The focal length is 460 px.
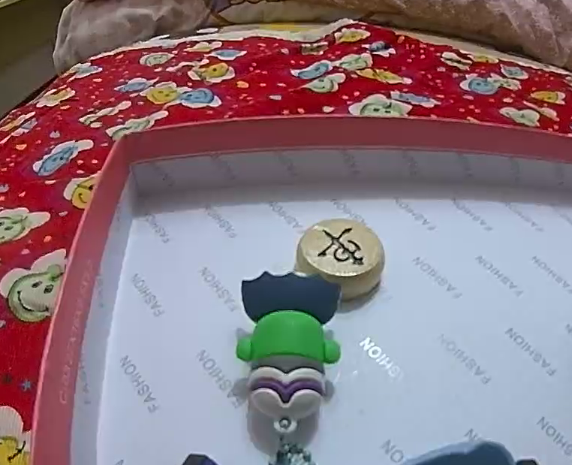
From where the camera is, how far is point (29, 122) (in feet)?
1.081

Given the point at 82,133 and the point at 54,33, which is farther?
the point at 54,33

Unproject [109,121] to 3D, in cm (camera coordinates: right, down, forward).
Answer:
(-12.3, -8.2, 29.9)

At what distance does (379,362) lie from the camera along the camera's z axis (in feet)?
0.455

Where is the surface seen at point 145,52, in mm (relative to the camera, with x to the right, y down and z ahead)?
(-158, -204, 467)

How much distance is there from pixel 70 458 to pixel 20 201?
0.162 m

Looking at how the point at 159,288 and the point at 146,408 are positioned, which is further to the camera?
the point at 159,288

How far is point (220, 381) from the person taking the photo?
0.135m

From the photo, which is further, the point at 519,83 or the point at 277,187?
the point at 519,83

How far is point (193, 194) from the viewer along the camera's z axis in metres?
0.195

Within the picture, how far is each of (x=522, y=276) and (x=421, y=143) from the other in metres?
0.072

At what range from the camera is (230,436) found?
0.122 metres

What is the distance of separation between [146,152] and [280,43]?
0.321 m

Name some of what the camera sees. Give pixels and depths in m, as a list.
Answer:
- white floor (191, 330): 0.148 m

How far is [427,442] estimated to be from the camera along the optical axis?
119 mm

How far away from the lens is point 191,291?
0.160 metres

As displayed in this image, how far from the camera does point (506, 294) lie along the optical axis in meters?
0.158

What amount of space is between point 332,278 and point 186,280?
5.3 cm
